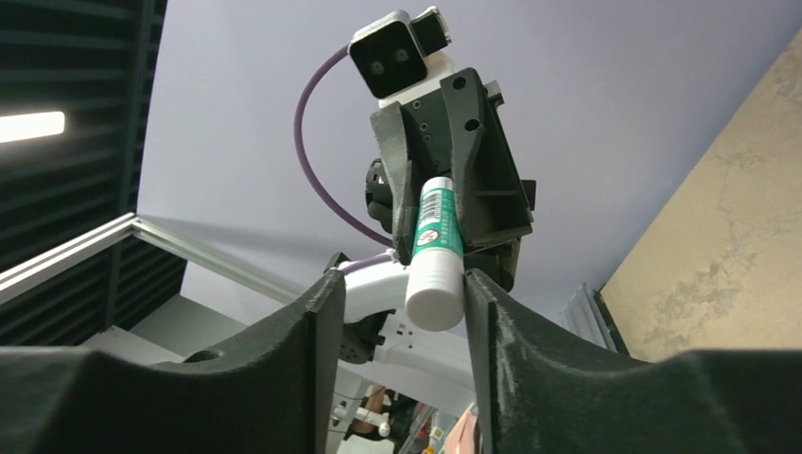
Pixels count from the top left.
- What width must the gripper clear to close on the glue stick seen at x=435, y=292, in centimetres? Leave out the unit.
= 1.8
